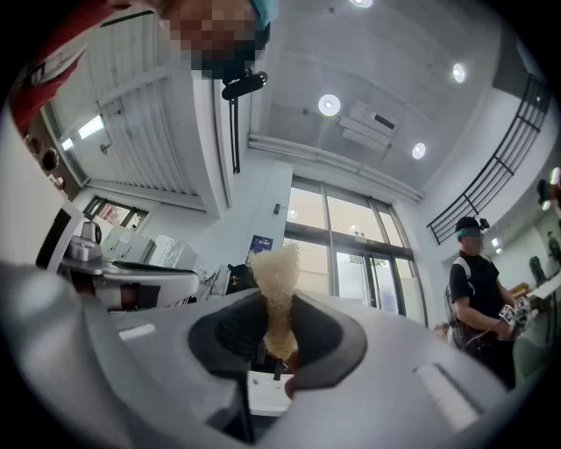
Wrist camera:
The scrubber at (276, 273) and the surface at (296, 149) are 366 centimeters apart.
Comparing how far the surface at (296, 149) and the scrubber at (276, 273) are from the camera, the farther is the surface at (296, 149).
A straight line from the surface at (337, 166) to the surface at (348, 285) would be 298 centimeters long.
